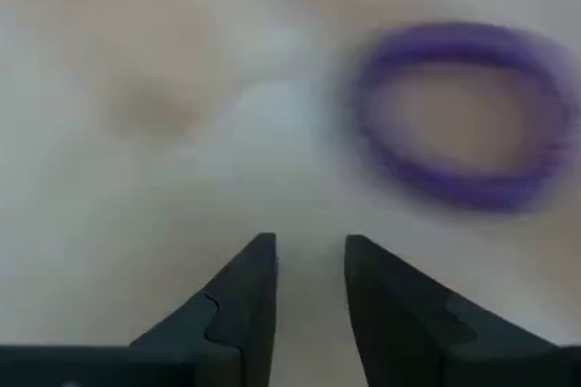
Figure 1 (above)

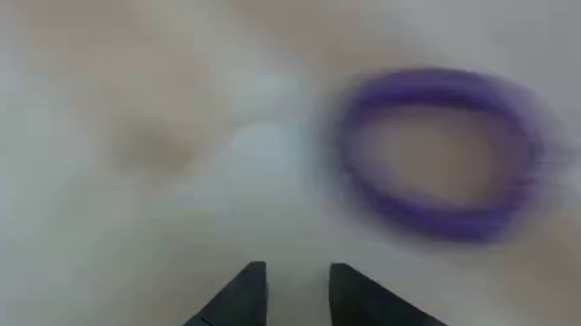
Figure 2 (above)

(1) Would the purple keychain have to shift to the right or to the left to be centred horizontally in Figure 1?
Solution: left
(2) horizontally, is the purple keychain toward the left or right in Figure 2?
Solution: right
